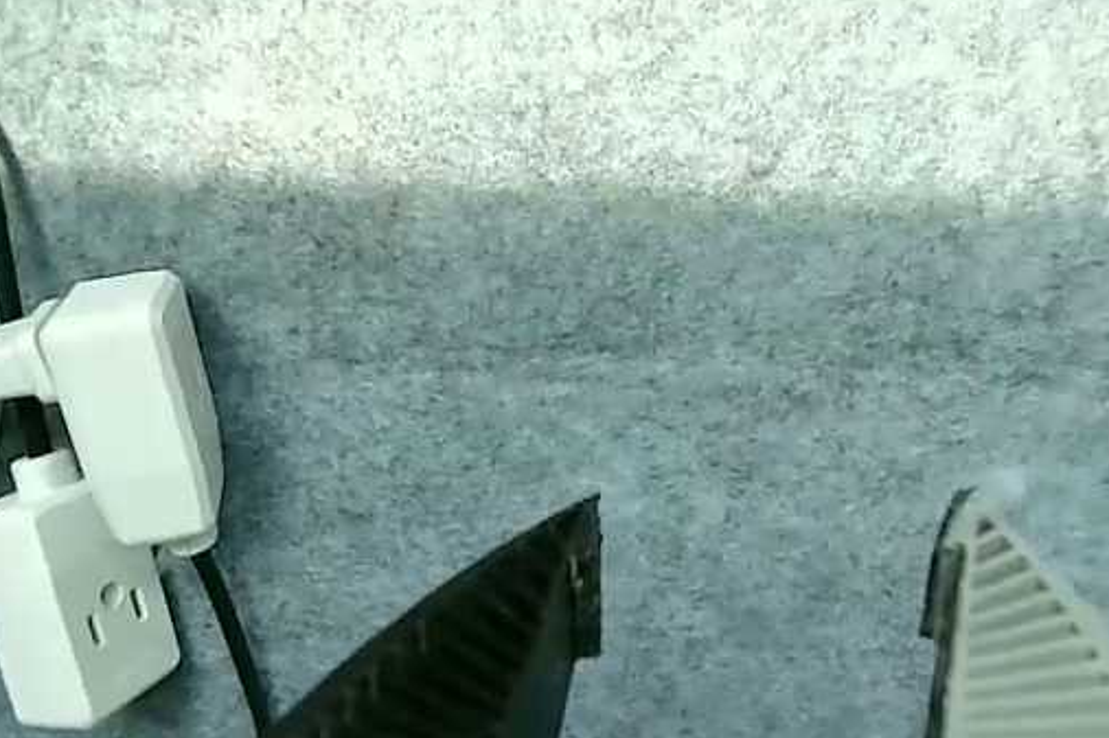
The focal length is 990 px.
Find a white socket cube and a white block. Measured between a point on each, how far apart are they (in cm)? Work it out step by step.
White socket cube: at (75, 614), depth ≈ 19.7 cm
White block: at (136, 408), depth ≈ 17.8 cm
Gap in the image plane ≈ 4.7 cm
Depth gap = 19.7 − 17.8 = 1.9 cm
Distance = √(gap in the image plane² + depth gap²) = √(4.7² + 1.9²) = 5.1 cm
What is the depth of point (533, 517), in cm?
21.1
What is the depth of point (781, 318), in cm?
19.5
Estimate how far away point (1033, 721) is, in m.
0.090
